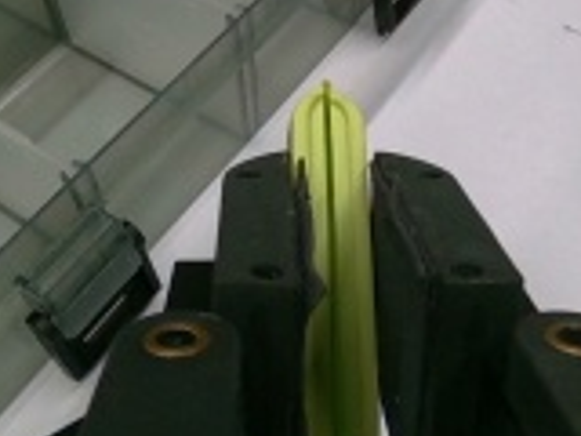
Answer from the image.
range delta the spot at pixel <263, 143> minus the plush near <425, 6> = No plush visible
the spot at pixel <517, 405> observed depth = 7 centimeters
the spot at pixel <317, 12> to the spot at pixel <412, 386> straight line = 13 centimeters
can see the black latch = Yes
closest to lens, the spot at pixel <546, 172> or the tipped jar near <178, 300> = Not in this picture
